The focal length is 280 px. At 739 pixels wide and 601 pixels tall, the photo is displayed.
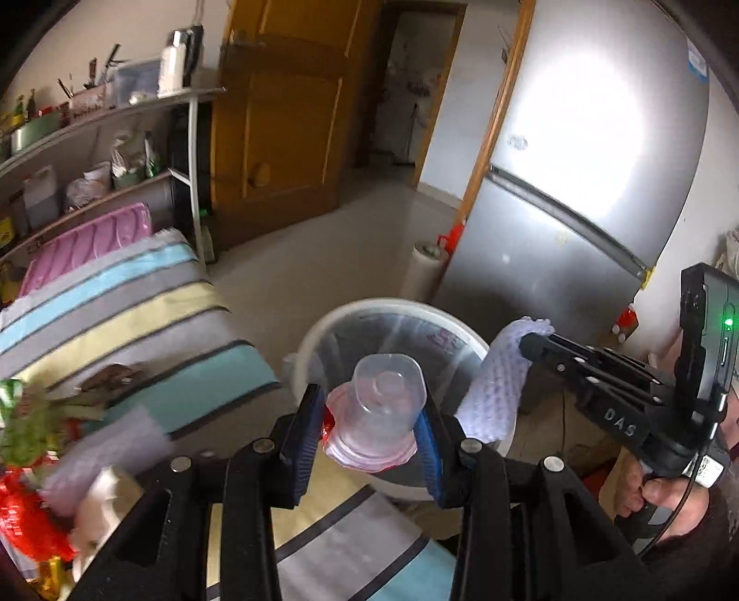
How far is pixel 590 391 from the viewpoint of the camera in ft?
0.359

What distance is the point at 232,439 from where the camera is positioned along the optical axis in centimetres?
16.3

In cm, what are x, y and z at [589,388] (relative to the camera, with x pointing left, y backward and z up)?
(-11.7, -11.2, -3.7)

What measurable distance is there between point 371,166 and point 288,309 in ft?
7.972

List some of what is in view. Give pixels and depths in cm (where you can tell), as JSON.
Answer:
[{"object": "clear plastic cup", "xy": [376, 411]}, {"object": "striped desk cloth", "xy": [138, 295], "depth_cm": 23.1}]

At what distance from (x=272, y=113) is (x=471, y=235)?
3.141ft

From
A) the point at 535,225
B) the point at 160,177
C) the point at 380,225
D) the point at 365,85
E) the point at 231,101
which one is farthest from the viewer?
the point at 365,85

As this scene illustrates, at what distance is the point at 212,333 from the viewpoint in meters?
0.223

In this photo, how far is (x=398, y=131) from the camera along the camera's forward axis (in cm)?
292.9

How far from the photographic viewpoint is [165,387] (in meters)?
0.175

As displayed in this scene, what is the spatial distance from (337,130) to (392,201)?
0.865 m

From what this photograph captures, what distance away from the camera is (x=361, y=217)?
168.6cm

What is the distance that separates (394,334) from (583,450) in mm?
933

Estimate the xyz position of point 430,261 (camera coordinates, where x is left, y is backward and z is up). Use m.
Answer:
(-0.220, -0.937, 0.190)

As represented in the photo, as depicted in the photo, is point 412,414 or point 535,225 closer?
point 412,414

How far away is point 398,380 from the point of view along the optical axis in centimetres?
11.5

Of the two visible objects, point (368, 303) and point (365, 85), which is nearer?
point (368, 303)

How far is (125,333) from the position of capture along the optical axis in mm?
196
